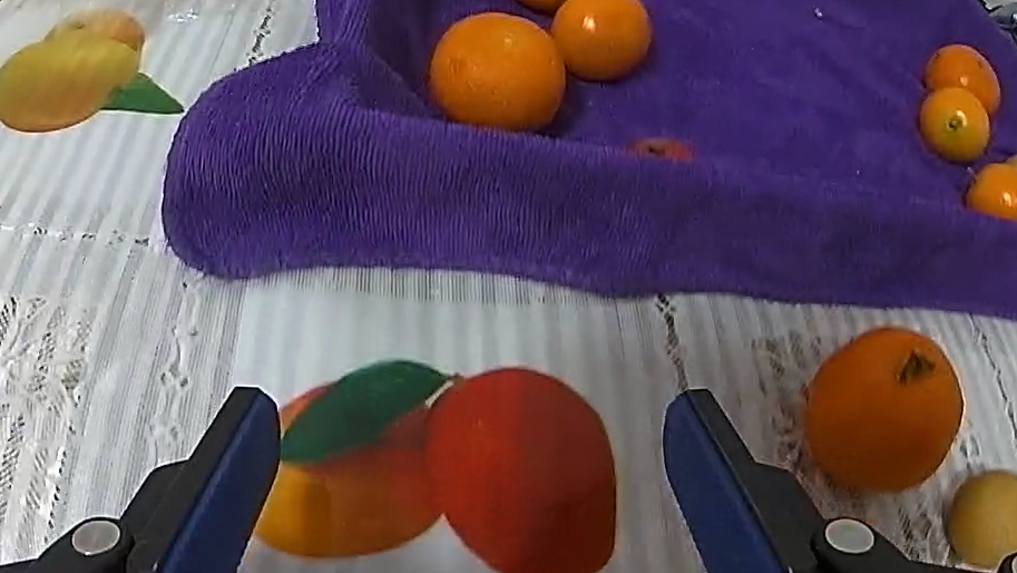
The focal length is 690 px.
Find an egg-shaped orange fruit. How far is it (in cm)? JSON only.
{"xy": [492, 69], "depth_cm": 18.7}
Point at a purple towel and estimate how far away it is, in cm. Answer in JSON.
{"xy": [790, 39], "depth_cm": 27.9}
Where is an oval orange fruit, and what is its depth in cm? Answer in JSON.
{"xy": [882, 406], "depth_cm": 13.1}
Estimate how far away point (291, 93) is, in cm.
15.3
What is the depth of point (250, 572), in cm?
11.9
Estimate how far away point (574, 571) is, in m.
0.13
